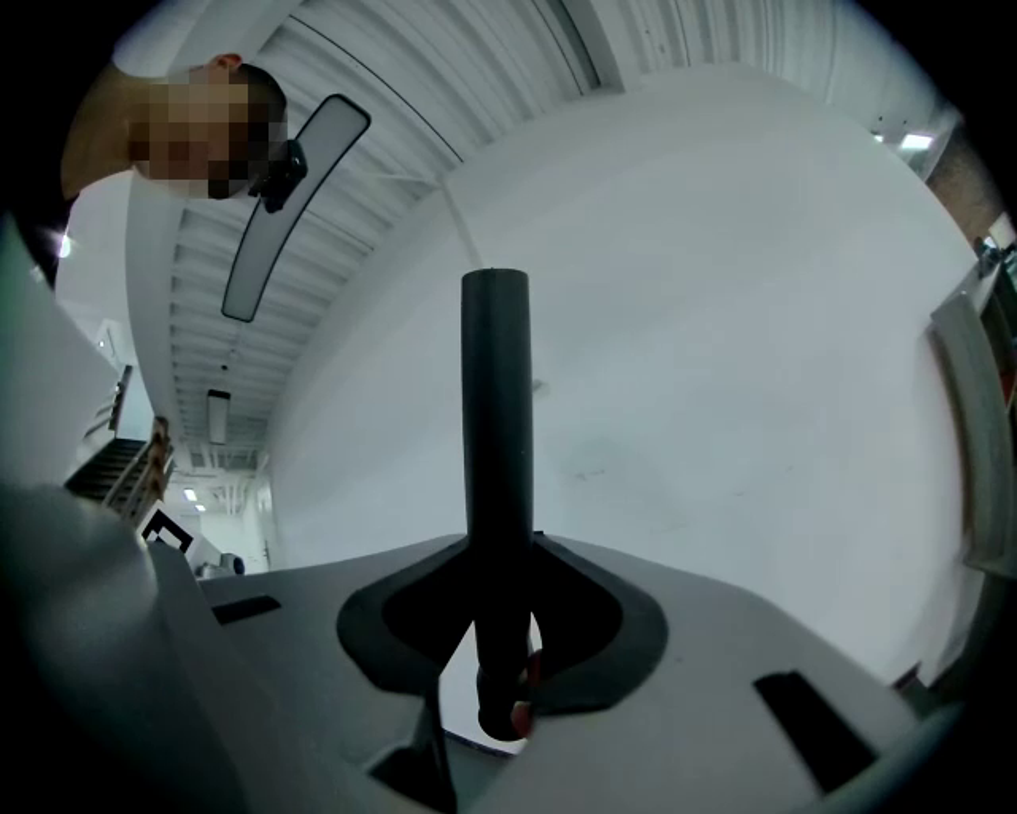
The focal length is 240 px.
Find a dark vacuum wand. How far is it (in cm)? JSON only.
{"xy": [496, 294], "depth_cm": 8.5}
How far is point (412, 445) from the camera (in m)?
0.737
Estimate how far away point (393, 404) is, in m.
0.819
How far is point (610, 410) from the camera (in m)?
0.467
